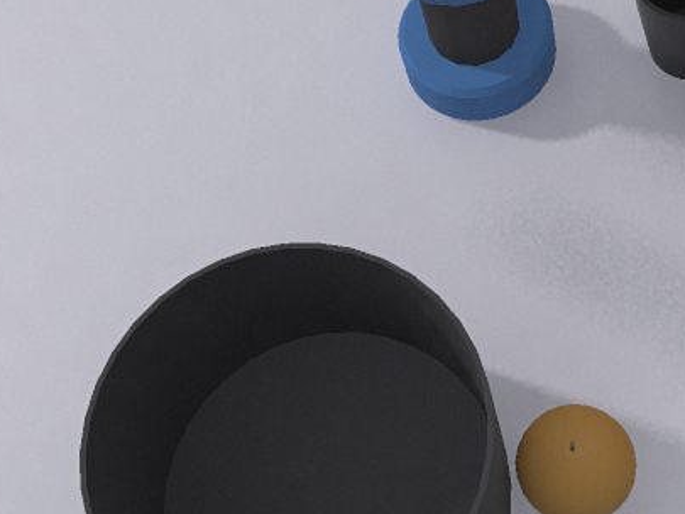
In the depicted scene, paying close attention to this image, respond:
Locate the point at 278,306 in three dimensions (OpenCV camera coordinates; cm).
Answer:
(-3.5, 2.7, 77.9)

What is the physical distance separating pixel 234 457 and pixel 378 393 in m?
0.09

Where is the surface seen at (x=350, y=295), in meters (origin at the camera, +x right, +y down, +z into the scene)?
(0.005, 0.020, 0.763)

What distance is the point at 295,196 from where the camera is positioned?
0.86 meters

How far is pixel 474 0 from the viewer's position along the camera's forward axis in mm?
749

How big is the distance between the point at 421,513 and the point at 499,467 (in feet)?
0.29

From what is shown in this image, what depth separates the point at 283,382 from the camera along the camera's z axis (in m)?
0.81

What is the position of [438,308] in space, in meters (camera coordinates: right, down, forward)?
(0.047, 0.025, 0.697)

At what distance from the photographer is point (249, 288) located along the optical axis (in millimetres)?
752

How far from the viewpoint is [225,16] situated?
3.038ft

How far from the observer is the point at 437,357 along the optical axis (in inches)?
31.19

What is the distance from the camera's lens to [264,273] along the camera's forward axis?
74.2cm

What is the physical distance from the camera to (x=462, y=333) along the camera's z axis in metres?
0.68

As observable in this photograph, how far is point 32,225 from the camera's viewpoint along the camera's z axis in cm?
89.1
